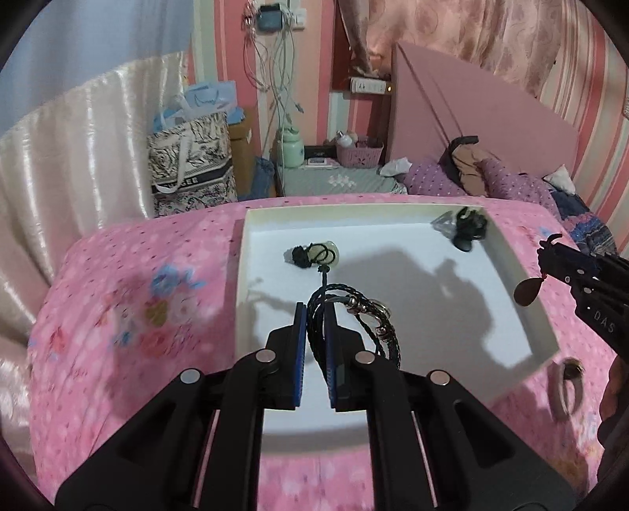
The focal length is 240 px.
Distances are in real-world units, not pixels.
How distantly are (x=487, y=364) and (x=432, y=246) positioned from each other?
0.526 feet

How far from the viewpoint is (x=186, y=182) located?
556mm

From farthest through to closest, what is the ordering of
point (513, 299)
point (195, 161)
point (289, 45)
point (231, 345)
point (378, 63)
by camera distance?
point (378, 63) > point (289, 45) > point (195, 161) > point (513, 299) > point (231, 345)

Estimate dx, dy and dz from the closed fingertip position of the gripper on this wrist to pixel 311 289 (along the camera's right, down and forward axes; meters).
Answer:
(-0.003, 0.003, 0.106)

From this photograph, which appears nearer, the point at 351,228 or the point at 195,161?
the point at 351,228

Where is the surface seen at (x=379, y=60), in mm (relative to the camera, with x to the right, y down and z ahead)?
(273, -800, 762)

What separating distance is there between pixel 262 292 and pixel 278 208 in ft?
0.307

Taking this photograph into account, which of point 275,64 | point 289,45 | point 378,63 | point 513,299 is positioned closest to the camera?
point 513,299

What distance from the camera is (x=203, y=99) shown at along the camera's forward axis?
0.683 metres

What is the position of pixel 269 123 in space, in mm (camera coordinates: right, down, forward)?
(-186, -525, 897)

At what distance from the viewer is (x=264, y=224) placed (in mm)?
275

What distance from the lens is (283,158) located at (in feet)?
3.078

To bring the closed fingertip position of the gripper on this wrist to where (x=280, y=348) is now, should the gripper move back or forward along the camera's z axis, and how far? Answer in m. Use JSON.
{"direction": "back", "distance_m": 0.047}

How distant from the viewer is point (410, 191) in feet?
2.773

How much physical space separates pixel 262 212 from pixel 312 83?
32.03 inches

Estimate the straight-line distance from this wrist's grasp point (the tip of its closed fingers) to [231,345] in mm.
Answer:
107

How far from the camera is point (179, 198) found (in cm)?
59.0

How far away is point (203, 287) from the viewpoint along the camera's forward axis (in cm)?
22.8

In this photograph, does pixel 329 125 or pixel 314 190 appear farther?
pixel 329 125

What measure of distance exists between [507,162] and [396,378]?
1.532 m

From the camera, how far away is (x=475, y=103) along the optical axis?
791mm

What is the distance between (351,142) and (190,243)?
862 millimetres

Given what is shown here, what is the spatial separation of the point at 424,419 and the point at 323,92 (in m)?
1.037

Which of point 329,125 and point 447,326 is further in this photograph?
point 329,125

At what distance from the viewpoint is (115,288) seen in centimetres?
21.0

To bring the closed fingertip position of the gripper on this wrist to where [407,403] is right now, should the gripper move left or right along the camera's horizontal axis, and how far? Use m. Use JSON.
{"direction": "right", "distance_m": 0.025}

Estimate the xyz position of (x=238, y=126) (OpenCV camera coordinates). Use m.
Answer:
(-0.232, -0.378, 0.649)
